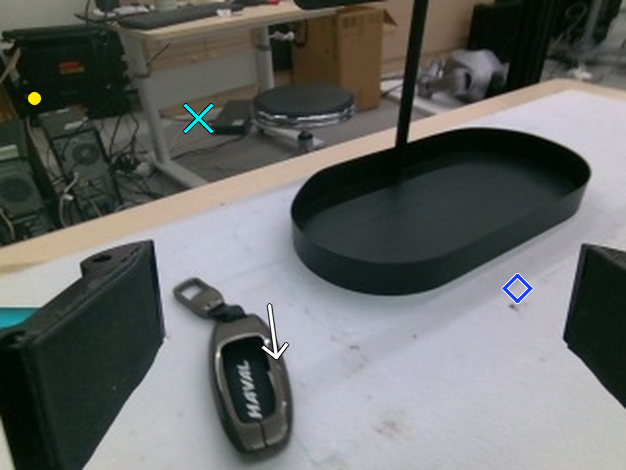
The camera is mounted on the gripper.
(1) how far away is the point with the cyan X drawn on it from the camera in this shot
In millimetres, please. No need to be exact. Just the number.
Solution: 2403
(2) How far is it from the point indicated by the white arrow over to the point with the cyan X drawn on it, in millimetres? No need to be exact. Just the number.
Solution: 2372
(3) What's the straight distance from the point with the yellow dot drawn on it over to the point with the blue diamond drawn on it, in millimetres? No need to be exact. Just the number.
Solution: 2653
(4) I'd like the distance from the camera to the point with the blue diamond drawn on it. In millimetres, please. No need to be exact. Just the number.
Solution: 293
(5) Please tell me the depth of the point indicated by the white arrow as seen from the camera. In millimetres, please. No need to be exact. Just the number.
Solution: 234
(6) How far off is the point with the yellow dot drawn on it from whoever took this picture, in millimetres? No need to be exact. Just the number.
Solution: 2251
